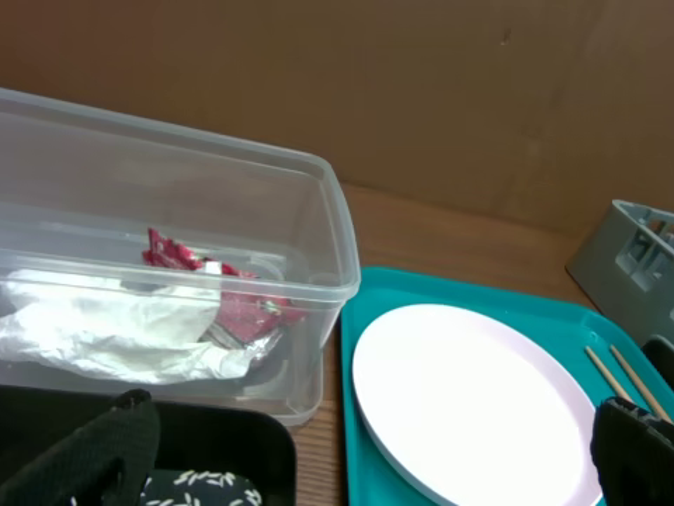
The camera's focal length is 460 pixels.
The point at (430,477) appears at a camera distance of 26 cm.
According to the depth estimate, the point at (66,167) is 36 cm from the camera.
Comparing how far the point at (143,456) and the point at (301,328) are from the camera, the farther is the point at (301,328).
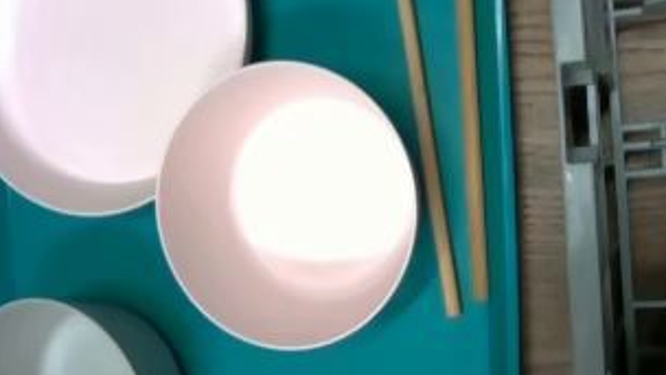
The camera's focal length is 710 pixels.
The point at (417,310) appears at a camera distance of 32 cm.
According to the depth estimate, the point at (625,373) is 26 cm from the camera.
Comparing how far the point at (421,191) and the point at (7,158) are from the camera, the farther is the point at (7,158).
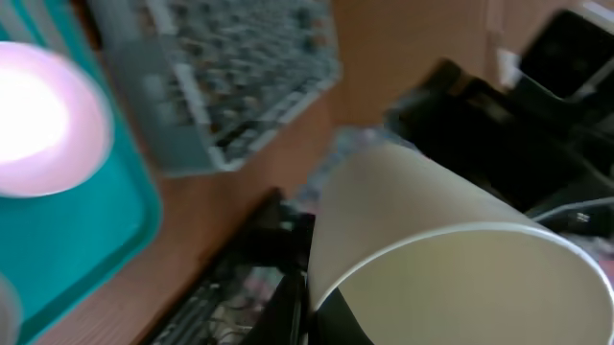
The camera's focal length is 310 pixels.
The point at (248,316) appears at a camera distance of 53 cm.
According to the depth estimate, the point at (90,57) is 32 cm from the camera.
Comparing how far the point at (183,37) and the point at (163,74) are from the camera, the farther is the point at (183,37).
